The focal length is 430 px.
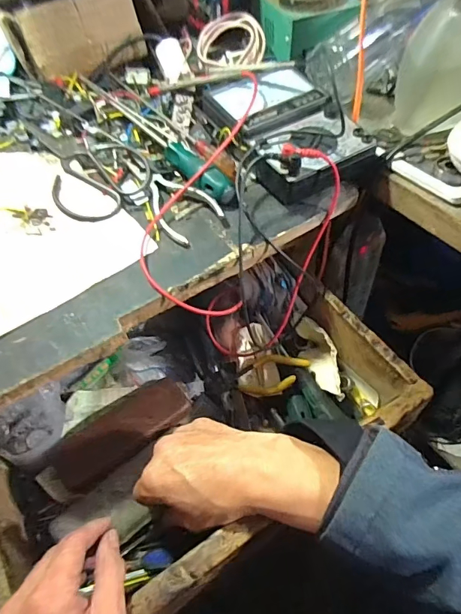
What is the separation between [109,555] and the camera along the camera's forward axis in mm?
319

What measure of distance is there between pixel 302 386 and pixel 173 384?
0.15 metres

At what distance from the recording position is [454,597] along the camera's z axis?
29.2 centimetres

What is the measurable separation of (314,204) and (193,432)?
0.25 meters

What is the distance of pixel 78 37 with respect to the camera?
0.53 m

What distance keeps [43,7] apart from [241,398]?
50.4 cm

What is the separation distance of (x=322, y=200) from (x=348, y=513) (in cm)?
27.9

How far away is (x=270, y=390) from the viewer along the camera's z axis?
491mm

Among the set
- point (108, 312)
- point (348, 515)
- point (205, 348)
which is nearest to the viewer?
point (348, 515)

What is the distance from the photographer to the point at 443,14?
40.2 cm

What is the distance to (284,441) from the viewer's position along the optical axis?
1.127 ft

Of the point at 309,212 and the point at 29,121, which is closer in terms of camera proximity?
the point at 309,212

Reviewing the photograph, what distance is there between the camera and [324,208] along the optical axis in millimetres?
428

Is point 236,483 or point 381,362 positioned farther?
point 381,362

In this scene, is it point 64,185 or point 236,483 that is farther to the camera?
point 64,185

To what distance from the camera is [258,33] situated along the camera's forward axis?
536 mm

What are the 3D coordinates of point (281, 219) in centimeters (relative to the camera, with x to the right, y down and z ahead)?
(5.0, -8.5, 41.7)

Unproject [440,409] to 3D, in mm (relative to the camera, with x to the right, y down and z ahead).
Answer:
(330, 161, 678)

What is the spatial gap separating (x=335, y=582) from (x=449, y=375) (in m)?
0.36

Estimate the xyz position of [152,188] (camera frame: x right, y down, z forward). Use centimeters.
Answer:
(-8.0, -12.2, 44.5)

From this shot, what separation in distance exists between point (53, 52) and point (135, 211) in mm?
254

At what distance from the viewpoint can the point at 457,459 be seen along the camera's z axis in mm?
643

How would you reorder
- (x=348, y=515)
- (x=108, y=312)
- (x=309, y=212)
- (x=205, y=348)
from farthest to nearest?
(x=205, y=348), (x=309, y=212), (x=108, y=312), (x=348, y=515)
